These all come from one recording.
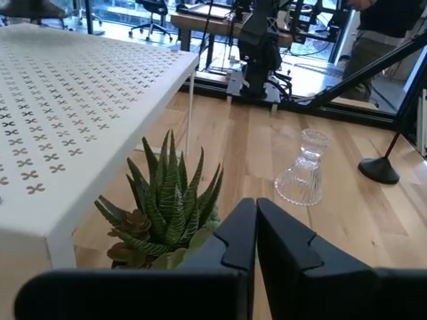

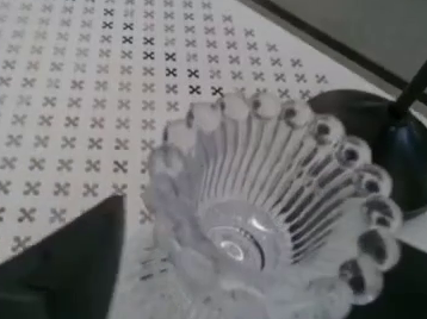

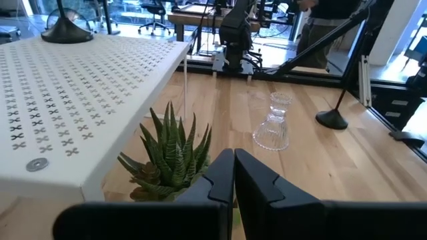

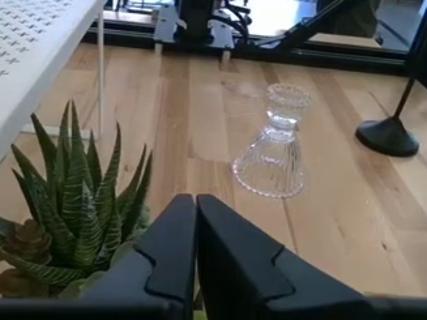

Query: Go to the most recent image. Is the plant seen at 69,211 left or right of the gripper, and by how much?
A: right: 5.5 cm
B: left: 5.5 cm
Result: B
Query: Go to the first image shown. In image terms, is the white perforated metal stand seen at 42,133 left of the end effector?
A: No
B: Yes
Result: B
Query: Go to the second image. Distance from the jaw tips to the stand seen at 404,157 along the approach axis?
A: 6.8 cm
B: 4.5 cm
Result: B
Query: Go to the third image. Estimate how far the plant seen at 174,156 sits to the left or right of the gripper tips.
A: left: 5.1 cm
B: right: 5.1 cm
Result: A
